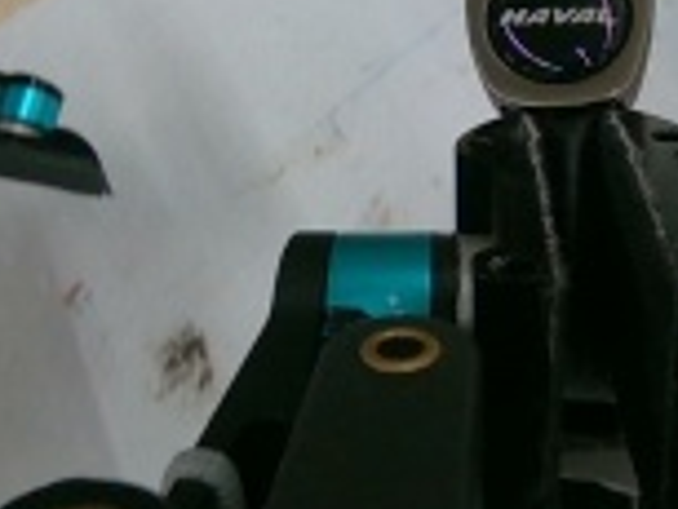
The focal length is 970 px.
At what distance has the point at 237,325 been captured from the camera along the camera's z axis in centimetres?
29.9

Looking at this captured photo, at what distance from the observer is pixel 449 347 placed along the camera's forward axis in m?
0.071

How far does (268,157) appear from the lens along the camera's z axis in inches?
12.44

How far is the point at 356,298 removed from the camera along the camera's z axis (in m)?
0.088

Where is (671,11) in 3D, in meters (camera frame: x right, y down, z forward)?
(0.097, -0.071, 0.268)

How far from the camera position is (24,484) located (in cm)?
31.3

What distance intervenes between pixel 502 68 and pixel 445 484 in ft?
0.210

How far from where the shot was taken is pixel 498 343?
80 millimetres

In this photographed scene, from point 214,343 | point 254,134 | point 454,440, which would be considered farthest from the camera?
point 254,134

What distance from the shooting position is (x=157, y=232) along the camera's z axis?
325mm

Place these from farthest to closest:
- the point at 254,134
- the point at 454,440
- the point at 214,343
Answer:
the point at 254,134 → the point at 214,343 → the point at 454,440

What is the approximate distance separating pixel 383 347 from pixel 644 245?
2.7cm

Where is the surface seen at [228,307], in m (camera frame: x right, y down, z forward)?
(-0.032, 0.016, 0.303)

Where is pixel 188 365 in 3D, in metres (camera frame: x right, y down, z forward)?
(-0.044, 0.033, 0.302)

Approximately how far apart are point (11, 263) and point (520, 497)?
29.4 cm

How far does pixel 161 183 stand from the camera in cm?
33.2

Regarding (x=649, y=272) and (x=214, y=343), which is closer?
(x=649, y=272)

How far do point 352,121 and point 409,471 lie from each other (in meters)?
0.252

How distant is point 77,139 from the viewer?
25.8cm

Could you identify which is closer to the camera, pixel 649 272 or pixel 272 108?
pixel 649 272

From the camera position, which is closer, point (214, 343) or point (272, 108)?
point (214, 343)

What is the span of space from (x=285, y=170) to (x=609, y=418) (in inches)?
8.79

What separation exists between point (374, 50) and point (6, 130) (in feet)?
0.379
